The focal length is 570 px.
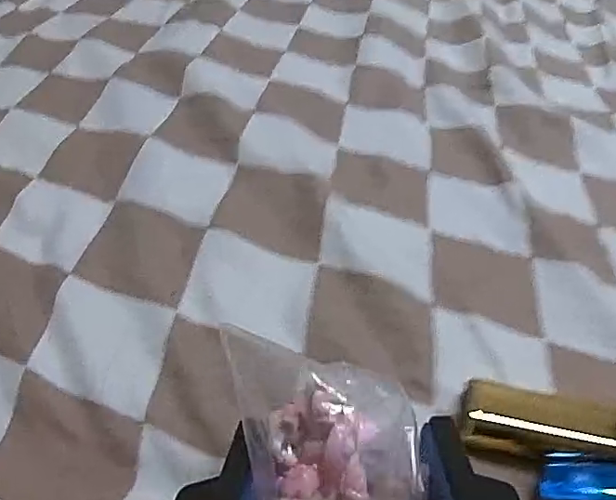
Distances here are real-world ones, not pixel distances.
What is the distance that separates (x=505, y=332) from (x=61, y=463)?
0.139m

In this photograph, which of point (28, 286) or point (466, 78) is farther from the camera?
point (466, 78)

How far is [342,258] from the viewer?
0.190 m

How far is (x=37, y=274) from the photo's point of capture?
0.175 m

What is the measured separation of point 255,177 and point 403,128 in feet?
0.261

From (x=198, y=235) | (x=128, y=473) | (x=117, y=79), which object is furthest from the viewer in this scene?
(x=117, y=79)

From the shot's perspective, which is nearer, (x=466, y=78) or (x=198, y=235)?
(x=198, y=235)

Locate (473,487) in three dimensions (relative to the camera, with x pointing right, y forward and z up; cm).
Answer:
(2.8, 9.0, -4.1)

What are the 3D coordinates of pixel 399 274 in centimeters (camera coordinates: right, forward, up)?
(3.0, 18.8, -0.8)

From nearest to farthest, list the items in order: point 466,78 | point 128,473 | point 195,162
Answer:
point 128,473 < point 195,162 < point 466,78

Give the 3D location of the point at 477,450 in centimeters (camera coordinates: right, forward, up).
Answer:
(4.6, 14.5, -5.5)

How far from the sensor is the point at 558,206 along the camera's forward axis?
22.7 centimetres

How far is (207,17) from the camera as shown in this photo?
32.3 cm

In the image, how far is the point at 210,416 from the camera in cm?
14.5

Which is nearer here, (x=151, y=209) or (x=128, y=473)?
(x=128, y=473)

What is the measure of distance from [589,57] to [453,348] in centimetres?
28.9

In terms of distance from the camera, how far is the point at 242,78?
0.271 metres

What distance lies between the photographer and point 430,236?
0.204 metres

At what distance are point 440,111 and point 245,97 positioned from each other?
0.095 meters

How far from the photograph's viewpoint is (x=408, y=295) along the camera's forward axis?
0.597 ft

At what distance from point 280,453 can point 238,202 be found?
10.7cm

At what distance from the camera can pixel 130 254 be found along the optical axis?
0.184 m

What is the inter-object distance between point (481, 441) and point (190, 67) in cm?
22.2
